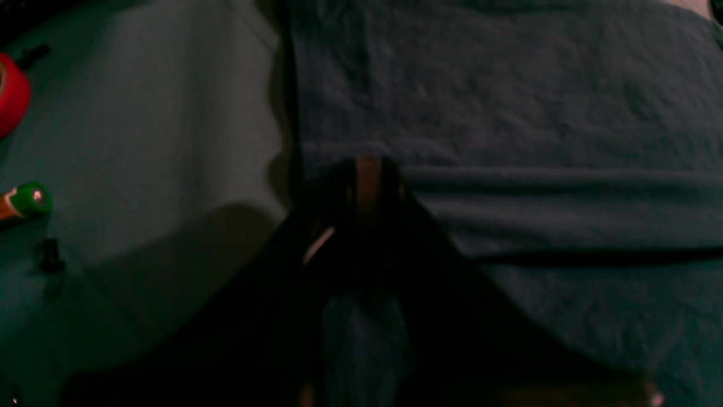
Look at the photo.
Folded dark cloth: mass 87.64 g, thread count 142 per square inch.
### The spot at [236, 211] or the spot at [468, 46]: which one is nearer the camera?
the spot at [236, 211]

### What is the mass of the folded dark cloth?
The mass of the folded dark cloth is 87.64 g.

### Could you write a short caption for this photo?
A dim close-up of folded dark fabric on a grey surface, with a gripper reaching in.

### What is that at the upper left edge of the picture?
It is a round, bright red object, only partly in view, and I can't tell exactly what it is.

### distance from camera to the spot at [508, 113]?
178 millimeters

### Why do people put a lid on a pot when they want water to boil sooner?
A lid traps heat and steam, so less energy escapes and the water heats up faster.

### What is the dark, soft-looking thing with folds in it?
It is a piece of dark bluish-grey cloth.

### Estimate the real-world distance between the spot at [508, 113] and the spot at [234, 106].
153 millimeters

